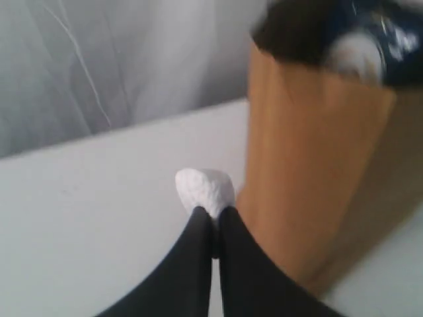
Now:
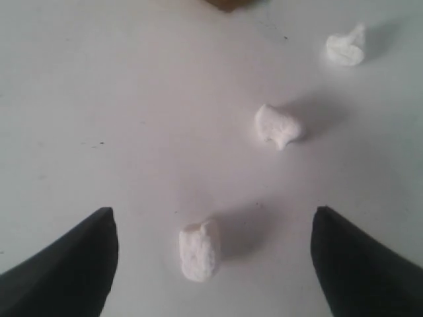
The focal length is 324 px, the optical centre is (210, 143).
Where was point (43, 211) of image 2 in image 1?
out of view
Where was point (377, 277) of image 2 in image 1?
on the gripper
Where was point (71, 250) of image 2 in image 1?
on the gripper
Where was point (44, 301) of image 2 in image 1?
on the gripper
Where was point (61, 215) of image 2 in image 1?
out of view
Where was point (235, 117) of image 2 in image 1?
out of view
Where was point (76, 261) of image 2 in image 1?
on the gripper
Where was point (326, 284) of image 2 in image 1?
on the gripper
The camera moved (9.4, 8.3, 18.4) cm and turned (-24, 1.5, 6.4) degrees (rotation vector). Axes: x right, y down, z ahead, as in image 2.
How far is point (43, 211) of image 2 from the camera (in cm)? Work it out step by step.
Same point in image 1: out of view, so can't triangulate
Depth ~ 19.0 cm
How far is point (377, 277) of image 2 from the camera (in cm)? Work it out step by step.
Same point in image 1: it moves with the camera, so can't triangulate
Depth ~ 7.6 cm
